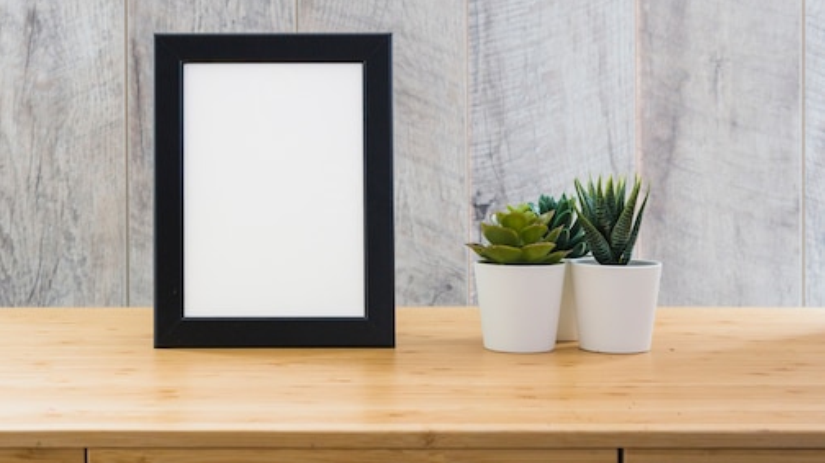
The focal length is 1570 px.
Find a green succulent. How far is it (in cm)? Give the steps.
Position in the image: (519, 238)
Edge pixels: (467, 242), (557, 238)
Apparent size = sqrt((557 - 467)^2 + (242 - 238)^2) = 90 px
Real size ≈ 6.1 cm
Depth = focal length * real size / apparent size = 1570 * 6.1 / 90 = 106.4 cm
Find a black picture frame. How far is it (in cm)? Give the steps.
Position in the image: (288, 252)
Edge pixels: (269, 36), (275, 344)
Apparent size = sqrt((275 - 269)^2 + (344 - 36)^2) = 308 px
Real size ≈ 21.5 cm
Depth = focal length * real size / apparent size = 1570 * 21.5 / 308 = 109.6 cm
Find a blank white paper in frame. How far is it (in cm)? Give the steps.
Position in the image: (272, 190)
Edge pixels: (272, 62), (275, 314)
Apparent size = sqrt((275 - 272)^2 + (314 - 62)^2) = 252 px
Real size ≈ 17.7 cm
Depth = focal length * real size / apparent size = 1570 * 17.7 / 252 = 110.3 cm
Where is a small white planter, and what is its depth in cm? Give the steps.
Position in the image: (616, 305)
Edge pixels: (616, 267), (616, 352)
Apparent size = 352 - 267 = 85 px
Real size ≈ 5.8 cm
Depth = focal length * real size / apparent size = 1570 * 5.8 / 85 = 107.1 cm
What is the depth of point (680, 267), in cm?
144.0
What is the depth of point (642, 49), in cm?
143.5
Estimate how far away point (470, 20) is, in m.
1.425
